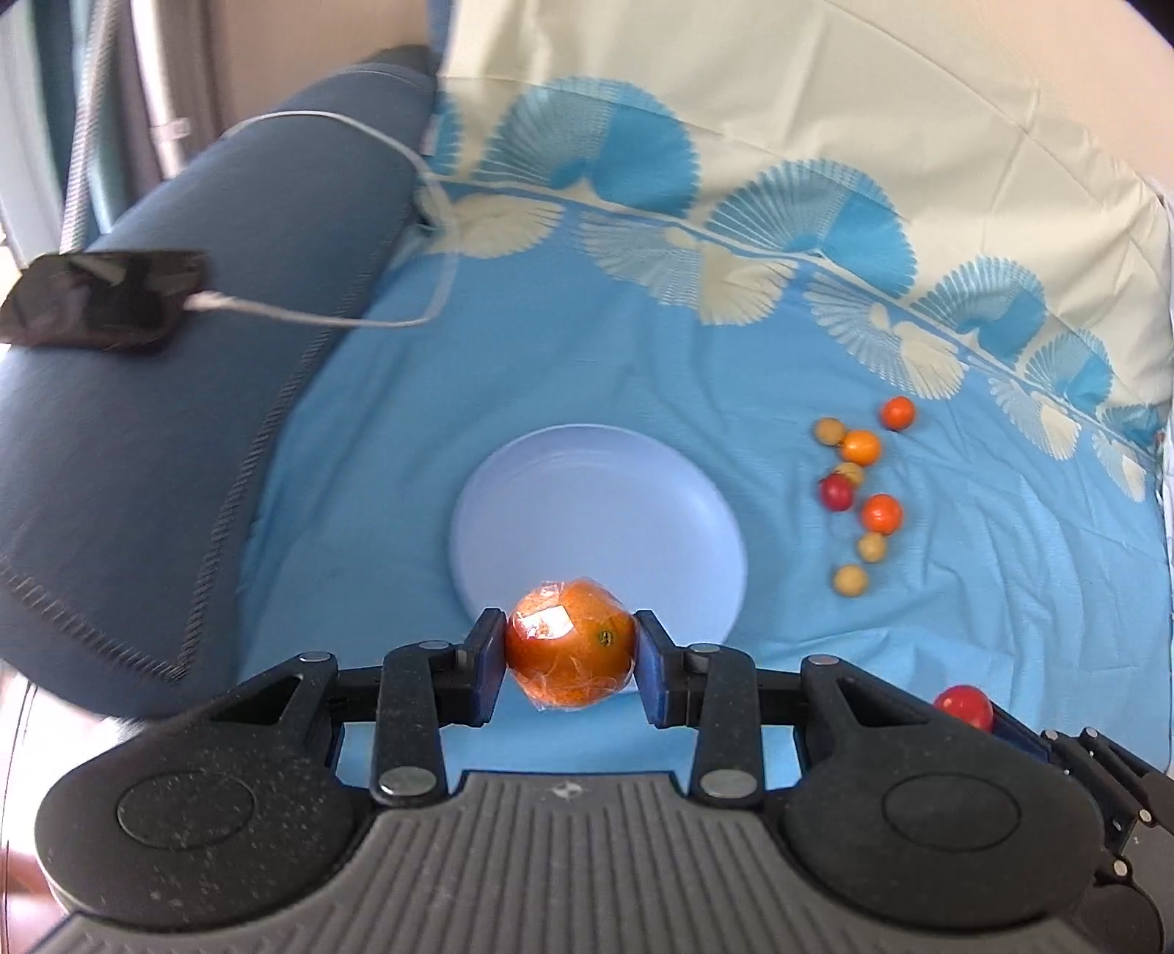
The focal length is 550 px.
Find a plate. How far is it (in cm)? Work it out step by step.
Pixel: (609, 505)
Edges: (455, 510), (744, 548)
Apparent span = sqrt((744 - 455)^2 + (548 - 510)^2) = 291 px
Real span ≈ 19.6 cm
Depth = focal length * real span / apparent span = 550 * 19.6 / 291 = 37.0 cm
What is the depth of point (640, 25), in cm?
41.2
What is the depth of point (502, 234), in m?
0.55
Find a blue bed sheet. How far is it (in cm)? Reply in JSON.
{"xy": [1025, 577], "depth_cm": 42.2}
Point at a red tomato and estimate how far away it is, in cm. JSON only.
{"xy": [837, 488], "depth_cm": 41.6}
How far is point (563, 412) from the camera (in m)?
0.42
